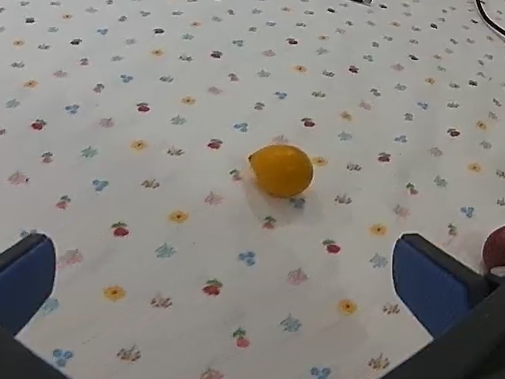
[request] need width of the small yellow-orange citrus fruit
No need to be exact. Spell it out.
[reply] twenty-seven millimetres
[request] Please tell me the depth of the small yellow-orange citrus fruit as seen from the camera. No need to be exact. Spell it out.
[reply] two hundred thirty-four millimetres
